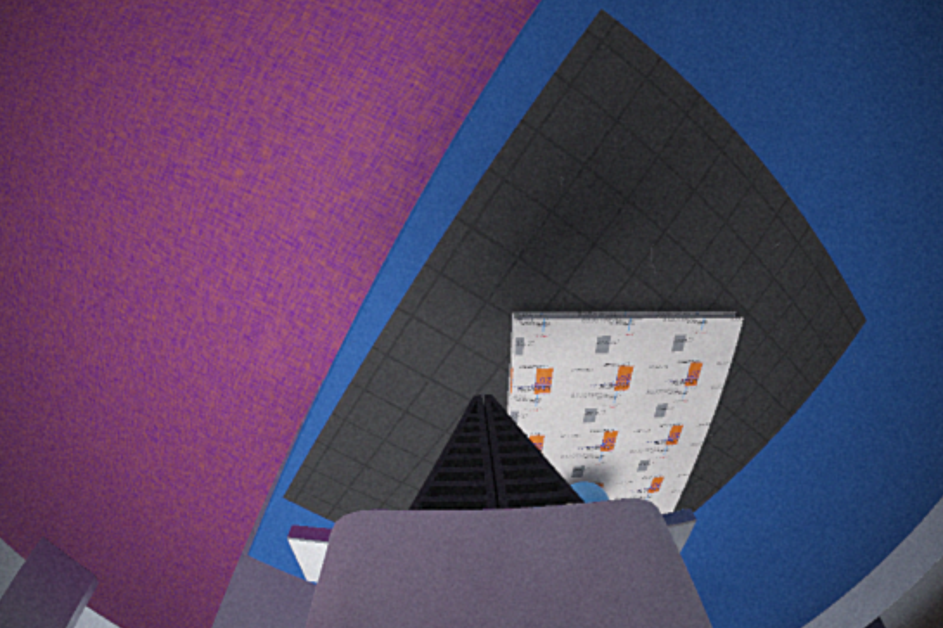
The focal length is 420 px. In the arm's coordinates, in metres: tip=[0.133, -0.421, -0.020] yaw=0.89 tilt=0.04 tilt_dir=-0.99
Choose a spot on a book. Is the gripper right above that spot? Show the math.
Book: at (620, 393)
Spot straight below the gripper: (478, 345)
Gap right in the image ≈ 0.087 m
Gap up in the image ≈ -0.031 m
Image right, in the arm's axes = (cos(yaw), sin(yaw)) = (cos(0.89), sin(0.89)) = (0.629, 0.777)
Image up, in the arm's axes = (-sin(yaw), cos(yaw)) = (-0.777, 0.629)
Move = gap right × image right + gap up × image up = 0.087 × (0.629, 0.777) + (-0.031) × (-0.777, 0.629) = (0.079, 0.048) m
Goal = tip + move = (0.133, -0.421) + (0.079, 0.048) = (0.212, -0.373) m
Length of the move = √(0.079² + 0.048²) = 0.092 m
Lined up (within 0.02 m)? 0.092 ≥ 0.02, so no
